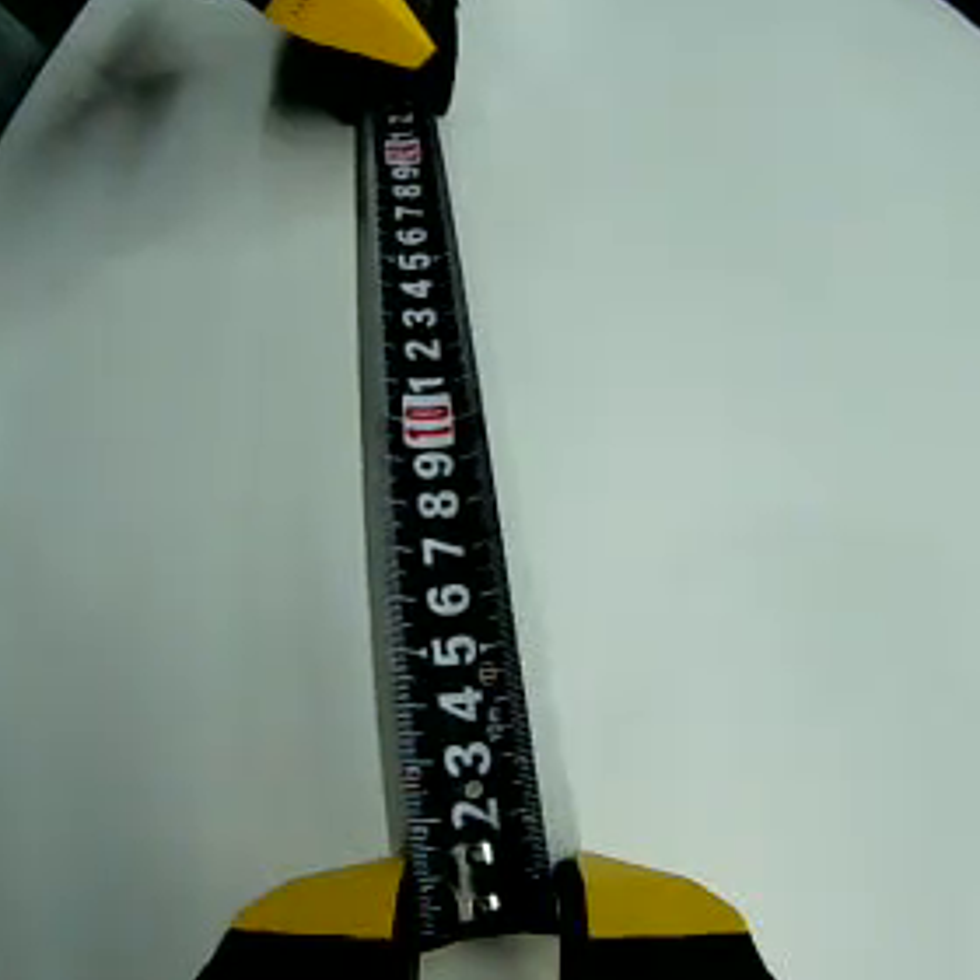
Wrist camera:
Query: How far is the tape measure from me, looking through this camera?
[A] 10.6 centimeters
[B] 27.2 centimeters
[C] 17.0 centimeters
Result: [A]
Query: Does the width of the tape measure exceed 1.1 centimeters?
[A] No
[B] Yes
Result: [B]
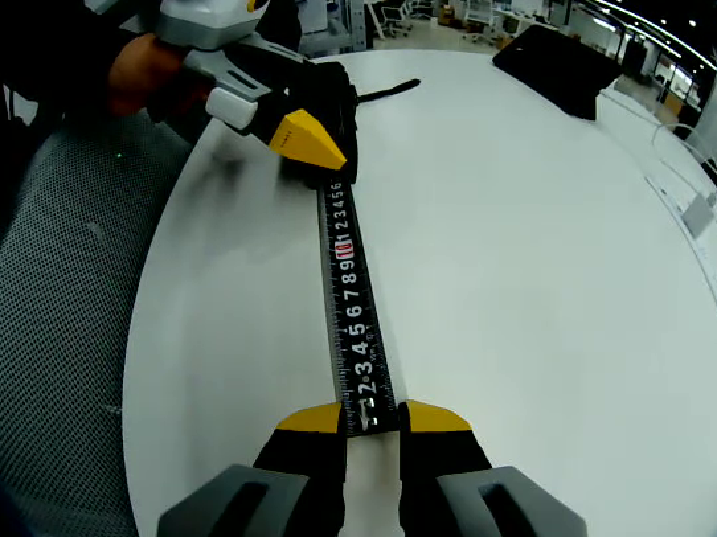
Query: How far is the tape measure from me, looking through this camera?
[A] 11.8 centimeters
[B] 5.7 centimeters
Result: [A]
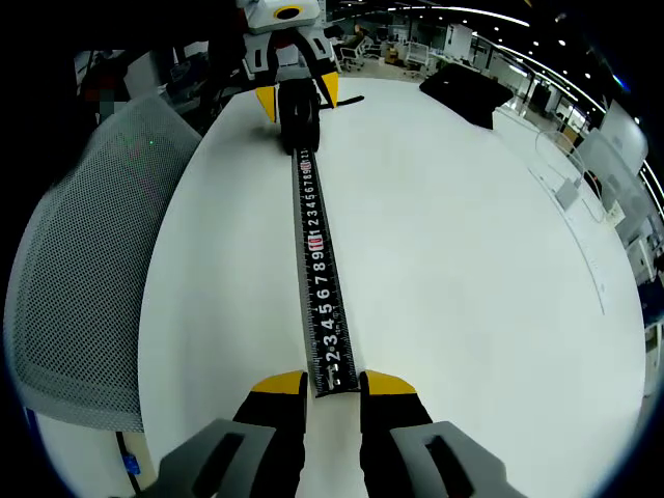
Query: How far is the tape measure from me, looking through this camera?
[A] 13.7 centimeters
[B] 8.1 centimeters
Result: [A]
